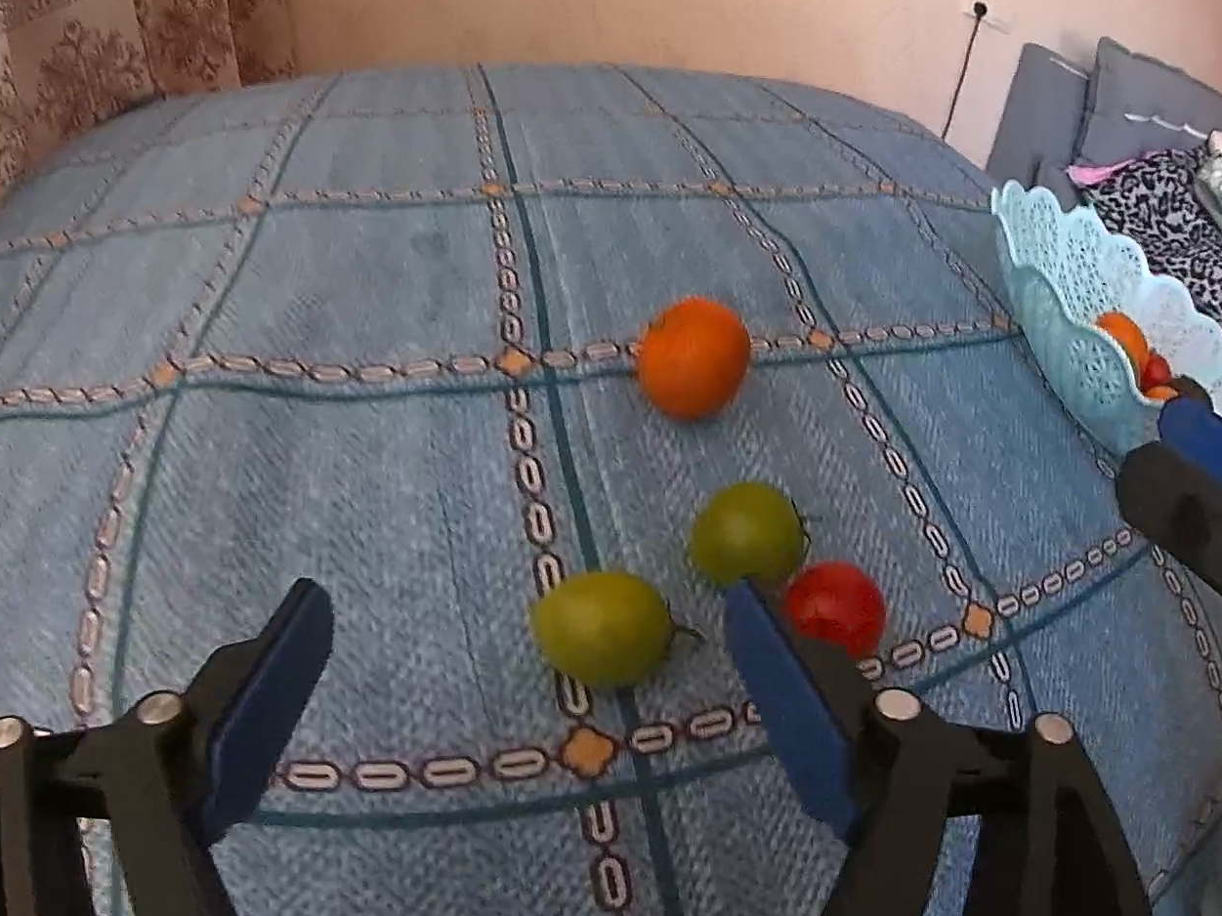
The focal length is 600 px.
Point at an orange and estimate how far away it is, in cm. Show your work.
Location: (694, 353)
Edge pixels: (670, 415), (715, 302)
Size in pixels = sqrt((715 - 670)^2 + (415 - 302)^2) = 122 px
Actual size: about 3.8 cm
Distance = focal length * actual size / size in pixels = 600 * 3.8 / 122 = 18.7 cm
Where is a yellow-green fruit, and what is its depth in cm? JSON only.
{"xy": [602, 626], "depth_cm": 12.3}
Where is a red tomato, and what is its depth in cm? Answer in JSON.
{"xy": [835, 604], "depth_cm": 12.6}
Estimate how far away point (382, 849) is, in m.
0.104
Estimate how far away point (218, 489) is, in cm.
16.0
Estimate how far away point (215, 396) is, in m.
0.184
